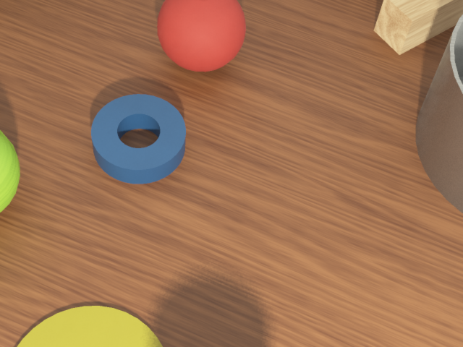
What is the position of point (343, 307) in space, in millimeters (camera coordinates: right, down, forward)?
(77, 92, 510)

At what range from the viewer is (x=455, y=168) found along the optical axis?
538 millimetres

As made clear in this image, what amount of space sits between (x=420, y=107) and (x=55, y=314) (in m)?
0.334

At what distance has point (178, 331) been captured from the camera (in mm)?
492

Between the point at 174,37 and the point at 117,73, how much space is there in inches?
2.58

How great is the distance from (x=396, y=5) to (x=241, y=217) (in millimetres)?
229

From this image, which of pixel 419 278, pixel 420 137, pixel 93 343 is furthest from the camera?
pixel 420 137

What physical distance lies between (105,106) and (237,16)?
0.124 metres

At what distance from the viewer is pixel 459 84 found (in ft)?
1.648

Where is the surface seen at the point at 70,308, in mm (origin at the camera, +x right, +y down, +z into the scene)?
(-107, 90, 495)

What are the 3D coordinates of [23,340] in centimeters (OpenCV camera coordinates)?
(-13.3, 10.7, 47.6)

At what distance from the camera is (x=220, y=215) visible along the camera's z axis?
0.542 m

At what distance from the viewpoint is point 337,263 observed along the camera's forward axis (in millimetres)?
528

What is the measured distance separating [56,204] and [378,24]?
0.317 m

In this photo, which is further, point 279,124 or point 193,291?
point 279,124

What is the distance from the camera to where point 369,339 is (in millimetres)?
498

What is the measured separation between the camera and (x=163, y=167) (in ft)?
1.786

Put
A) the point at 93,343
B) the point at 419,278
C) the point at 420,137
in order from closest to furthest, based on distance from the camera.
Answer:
the point at 93,343 → the point at 419,278 → the point at 420,137

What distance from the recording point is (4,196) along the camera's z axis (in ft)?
1.626

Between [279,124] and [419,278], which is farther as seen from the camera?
[279,124]

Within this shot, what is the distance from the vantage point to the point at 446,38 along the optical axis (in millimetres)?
659

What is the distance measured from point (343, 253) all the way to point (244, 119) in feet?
0.447
